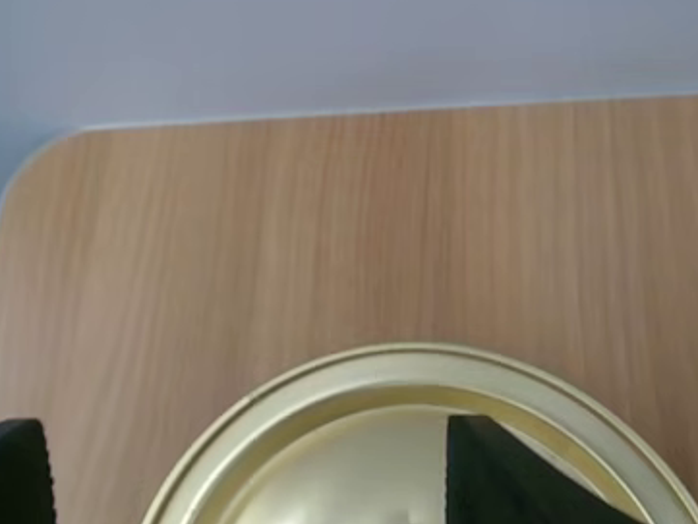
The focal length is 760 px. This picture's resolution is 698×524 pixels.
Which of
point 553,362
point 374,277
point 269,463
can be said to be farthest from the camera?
point 374,277

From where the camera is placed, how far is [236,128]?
14.16 inches

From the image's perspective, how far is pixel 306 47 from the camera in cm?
30.3

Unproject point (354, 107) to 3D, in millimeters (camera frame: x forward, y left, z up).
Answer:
(346, -2, 71)

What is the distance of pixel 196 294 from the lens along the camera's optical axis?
1.094ft

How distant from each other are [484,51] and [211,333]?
163mm

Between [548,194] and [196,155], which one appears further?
[196,155]

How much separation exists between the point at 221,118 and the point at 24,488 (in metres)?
0.271

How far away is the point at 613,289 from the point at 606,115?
7.8 centimetres

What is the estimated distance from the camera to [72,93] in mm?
346

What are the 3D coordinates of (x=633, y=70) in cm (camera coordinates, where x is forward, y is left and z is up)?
(30.5, -11.4, 7.7)

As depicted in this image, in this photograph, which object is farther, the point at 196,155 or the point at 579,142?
the point at 196,155

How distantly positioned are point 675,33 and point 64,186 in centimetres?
28.2

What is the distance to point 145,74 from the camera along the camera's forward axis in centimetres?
32.7

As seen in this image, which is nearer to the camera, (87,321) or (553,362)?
(553,362)

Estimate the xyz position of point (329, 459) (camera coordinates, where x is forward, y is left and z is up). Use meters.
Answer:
(0.224, 0.006, -0.059)

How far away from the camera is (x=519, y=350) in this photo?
29.4cm

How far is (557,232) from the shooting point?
30.7 centimetres

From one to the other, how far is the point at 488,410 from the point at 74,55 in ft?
0.739

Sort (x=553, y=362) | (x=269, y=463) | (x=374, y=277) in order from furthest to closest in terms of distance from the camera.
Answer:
(x=374, y=277)
(x=553, y=362)
(x=269, y=463)

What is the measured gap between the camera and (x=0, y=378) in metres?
0.340

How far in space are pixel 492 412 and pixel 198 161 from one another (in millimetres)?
198

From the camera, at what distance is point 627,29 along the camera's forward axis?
281mm
